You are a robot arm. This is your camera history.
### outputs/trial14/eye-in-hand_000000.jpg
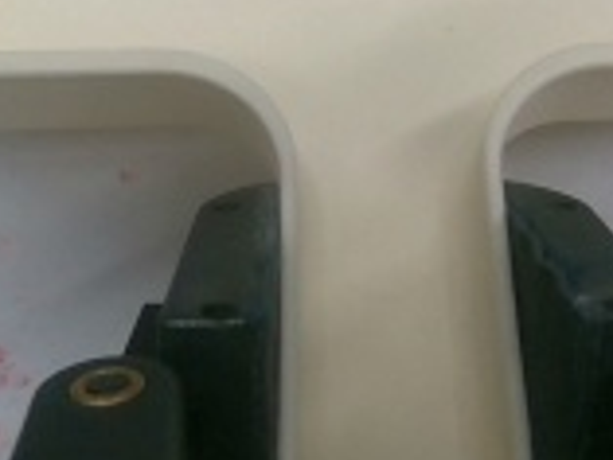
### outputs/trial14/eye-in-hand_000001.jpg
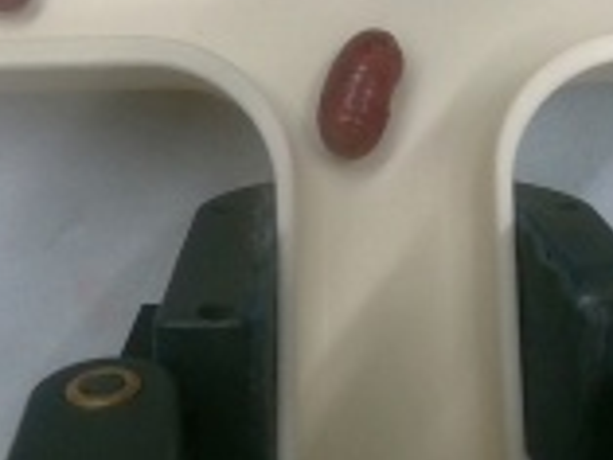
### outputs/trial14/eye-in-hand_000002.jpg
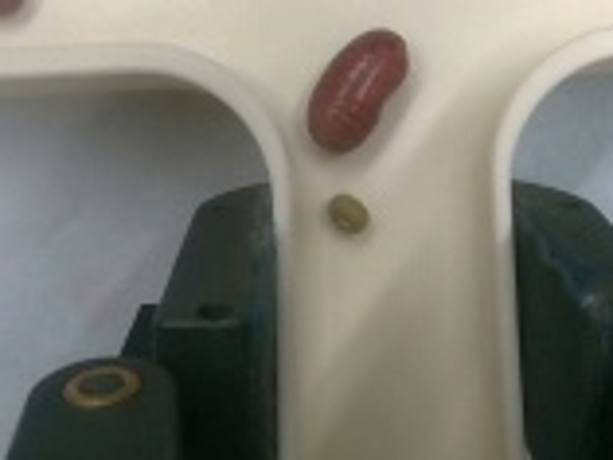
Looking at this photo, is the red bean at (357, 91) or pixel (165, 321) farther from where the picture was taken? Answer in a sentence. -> That would be the red bean at (357, 91).
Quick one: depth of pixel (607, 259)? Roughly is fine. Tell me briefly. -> Estimated at 3 inches.
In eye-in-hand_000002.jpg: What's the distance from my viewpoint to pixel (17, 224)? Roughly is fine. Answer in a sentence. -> Its depth is about 4 inches.
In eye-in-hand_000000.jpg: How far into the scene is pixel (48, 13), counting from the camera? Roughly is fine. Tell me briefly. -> Maybe 5 inches.
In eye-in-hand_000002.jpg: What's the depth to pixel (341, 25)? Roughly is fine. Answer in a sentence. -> I'd say 4 inches.
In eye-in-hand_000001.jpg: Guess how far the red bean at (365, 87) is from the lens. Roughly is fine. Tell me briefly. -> 4 inches or so.
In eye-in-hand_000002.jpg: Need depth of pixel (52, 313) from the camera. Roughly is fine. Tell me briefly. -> Approximately 4 inches.
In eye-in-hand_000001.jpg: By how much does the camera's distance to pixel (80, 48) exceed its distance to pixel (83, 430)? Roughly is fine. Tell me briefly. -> by 1 inch
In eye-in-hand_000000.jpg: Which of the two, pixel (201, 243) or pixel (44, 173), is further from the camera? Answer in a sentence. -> Pixel (44, 173), it's more distant.
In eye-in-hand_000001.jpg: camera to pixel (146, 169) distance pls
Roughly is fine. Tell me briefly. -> Roughly 5 inches.
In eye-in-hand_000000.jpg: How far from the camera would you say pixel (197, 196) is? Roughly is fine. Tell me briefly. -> Somewhere near 5 inches.
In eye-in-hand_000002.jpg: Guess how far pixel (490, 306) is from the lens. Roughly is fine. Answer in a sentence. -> It's about 4 inches away.
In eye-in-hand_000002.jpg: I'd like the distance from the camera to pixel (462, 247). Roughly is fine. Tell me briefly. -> Roughly 4 inches.
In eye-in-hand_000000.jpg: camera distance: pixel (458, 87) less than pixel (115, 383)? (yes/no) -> no
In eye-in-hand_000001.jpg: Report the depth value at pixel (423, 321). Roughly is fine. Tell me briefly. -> Somewhere near 4 inches.
